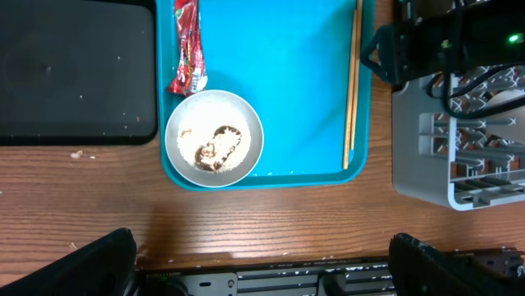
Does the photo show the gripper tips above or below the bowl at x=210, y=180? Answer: below
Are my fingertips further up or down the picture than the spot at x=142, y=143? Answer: down
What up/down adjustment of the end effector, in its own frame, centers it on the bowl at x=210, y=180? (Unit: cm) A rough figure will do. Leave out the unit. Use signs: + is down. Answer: 11
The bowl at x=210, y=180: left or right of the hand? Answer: left
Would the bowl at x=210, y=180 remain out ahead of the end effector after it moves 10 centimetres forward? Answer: yes
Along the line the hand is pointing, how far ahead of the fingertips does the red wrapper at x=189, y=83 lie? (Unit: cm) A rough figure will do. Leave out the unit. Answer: 25
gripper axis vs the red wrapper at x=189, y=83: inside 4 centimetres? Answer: no
